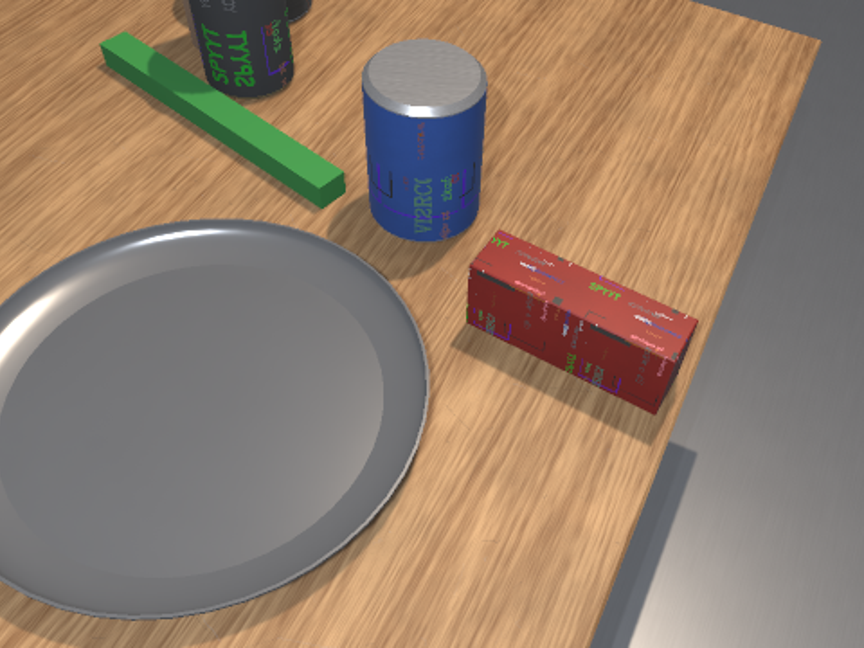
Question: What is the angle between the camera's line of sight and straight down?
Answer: 38 degrees

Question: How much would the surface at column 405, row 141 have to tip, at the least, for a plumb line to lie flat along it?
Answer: 0 degrees

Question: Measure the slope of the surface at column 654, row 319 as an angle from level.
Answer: 0 degrees

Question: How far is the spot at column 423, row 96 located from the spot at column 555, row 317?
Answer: 14.7 cm

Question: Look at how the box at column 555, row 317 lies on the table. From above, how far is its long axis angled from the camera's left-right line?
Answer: 32 degrees

